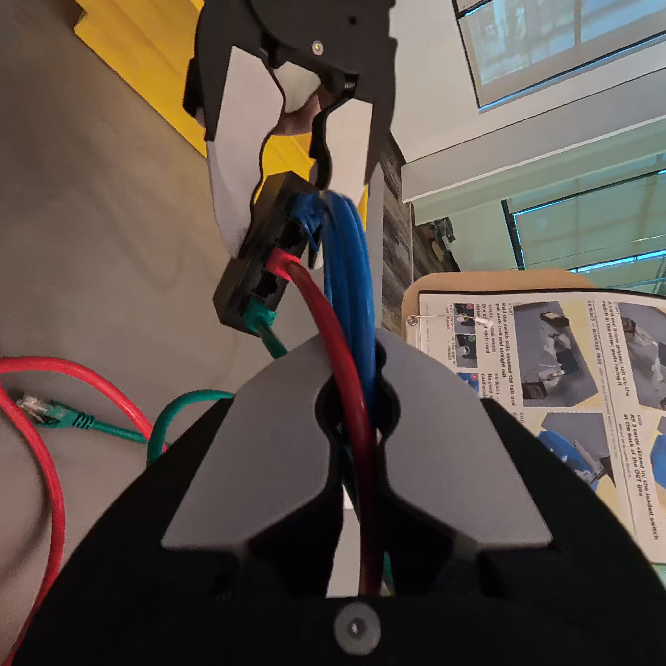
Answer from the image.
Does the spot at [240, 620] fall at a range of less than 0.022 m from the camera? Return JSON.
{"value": false}

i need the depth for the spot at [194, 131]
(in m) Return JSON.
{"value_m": 0.383}

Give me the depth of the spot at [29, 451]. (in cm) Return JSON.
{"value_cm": 24.5}

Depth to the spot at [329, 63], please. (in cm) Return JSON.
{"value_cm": 19.9}

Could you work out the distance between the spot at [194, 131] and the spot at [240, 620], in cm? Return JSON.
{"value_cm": 41.3}

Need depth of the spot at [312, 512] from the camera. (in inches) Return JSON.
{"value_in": 2.7}

